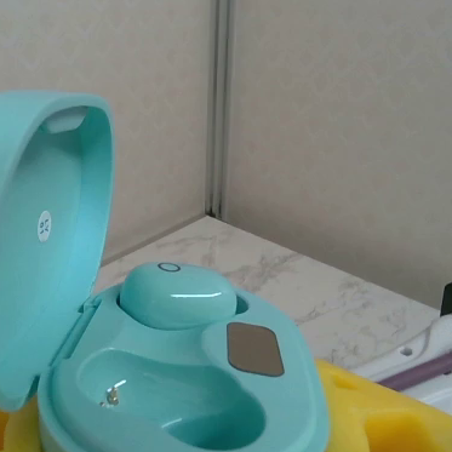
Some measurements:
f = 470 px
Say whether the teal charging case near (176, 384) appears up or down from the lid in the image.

Down

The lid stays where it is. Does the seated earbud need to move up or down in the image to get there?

Up

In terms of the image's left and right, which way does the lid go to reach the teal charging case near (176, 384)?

Right

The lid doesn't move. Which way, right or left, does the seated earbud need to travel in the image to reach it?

Left

